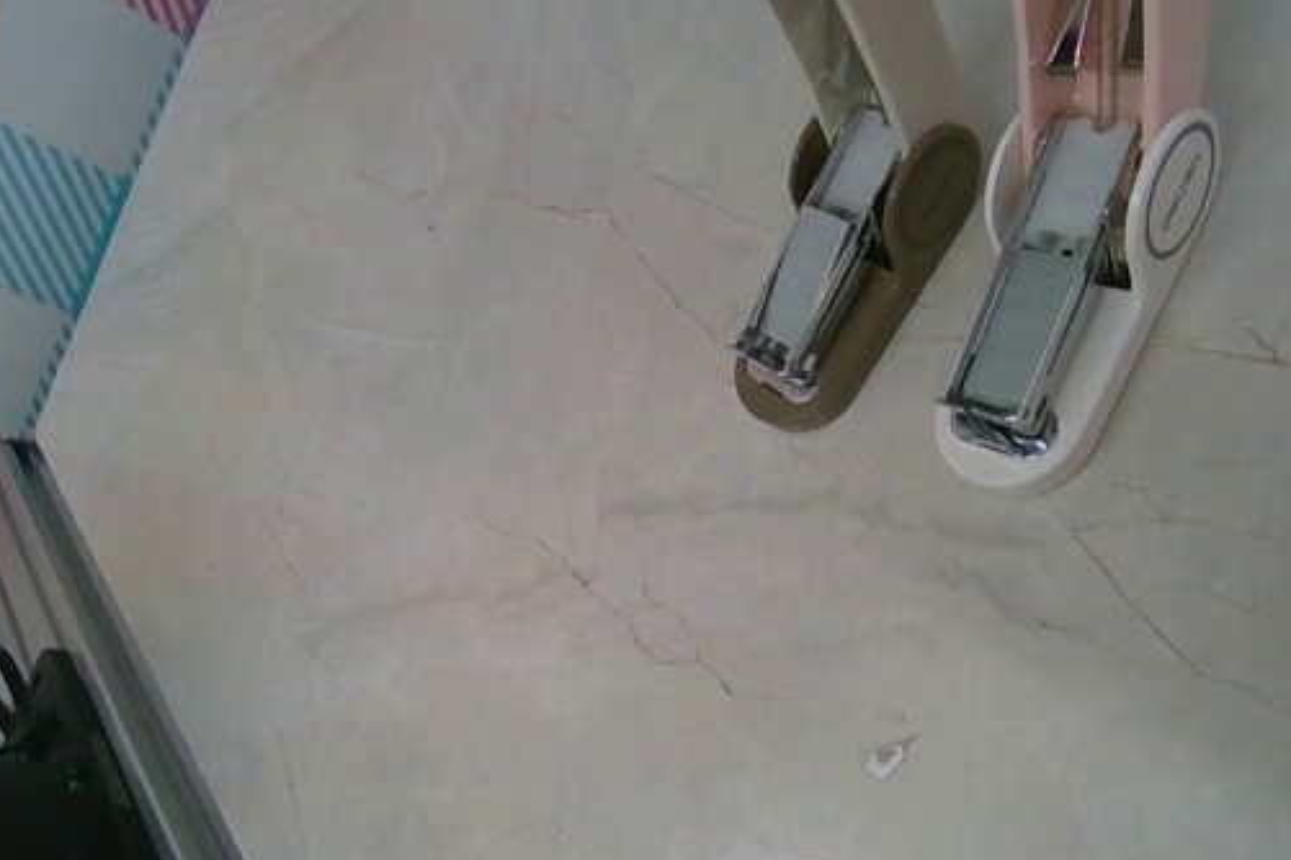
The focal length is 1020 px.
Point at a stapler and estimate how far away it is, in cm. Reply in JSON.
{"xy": [1111, 137], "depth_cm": 16.1}
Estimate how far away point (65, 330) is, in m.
0.61
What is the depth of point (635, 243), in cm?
26.4
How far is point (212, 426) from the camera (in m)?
0.41
